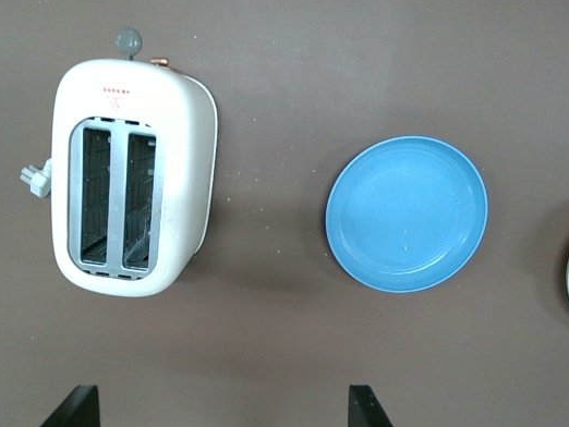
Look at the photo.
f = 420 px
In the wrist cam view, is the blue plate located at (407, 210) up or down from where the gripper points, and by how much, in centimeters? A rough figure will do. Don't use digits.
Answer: up: six centimetres
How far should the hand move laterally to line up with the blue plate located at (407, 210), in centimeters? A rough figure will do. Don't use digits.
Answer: right: twenty-one centimetres
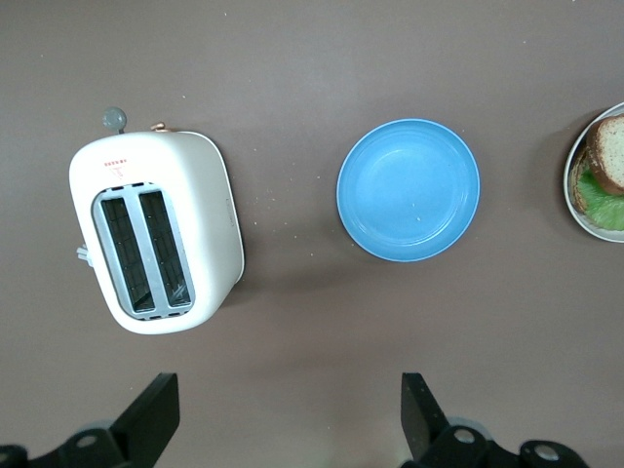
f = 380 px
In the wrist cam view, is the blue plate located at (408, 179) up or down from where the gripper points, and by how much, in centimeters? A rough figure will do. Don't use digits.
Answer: up: eleven centimetres
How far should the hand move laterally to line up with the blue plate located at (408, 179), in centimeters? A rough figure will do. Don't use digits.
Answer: right: fourteen centimetres
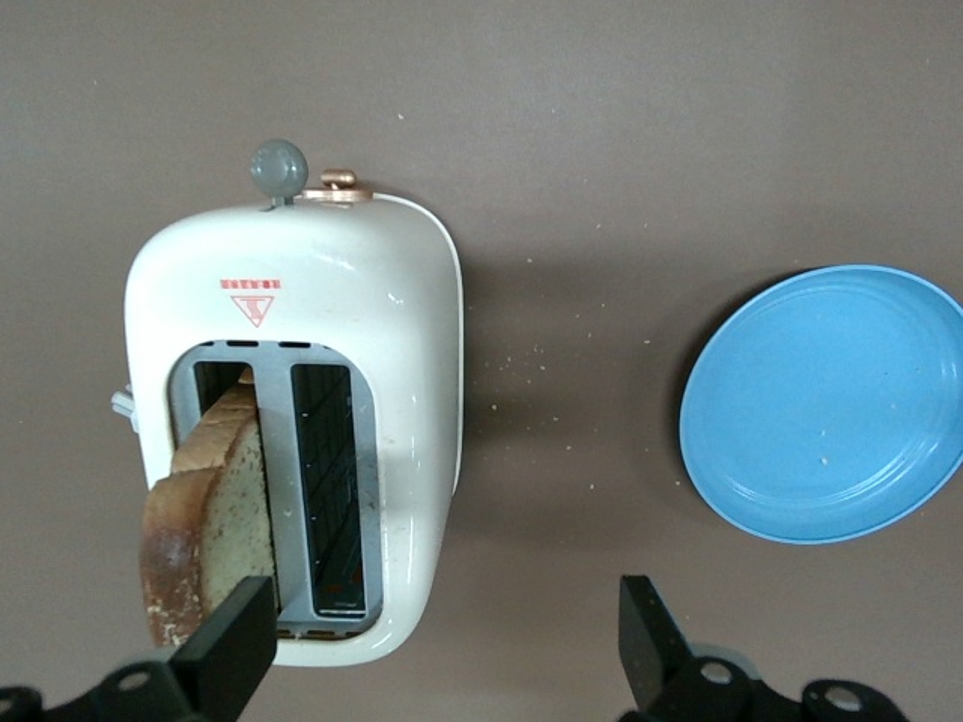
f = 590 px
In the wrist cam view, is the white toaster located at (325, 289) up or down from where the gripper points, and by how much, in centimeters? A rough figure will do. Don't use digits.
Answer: up: nine centimetres
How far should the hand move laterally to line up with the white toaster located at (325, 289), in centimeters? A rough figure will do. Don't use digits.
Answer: left: five centimetres
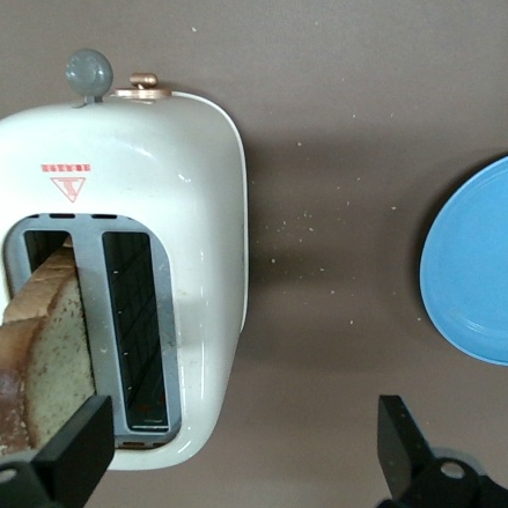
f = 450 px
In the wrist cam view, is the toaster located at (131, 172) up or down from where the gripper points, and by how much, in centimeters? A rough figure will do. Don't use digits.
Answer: up: nine centimetres
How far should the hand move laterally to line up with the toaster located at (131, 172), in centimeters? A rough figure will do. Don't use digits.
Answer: left: six centimetres
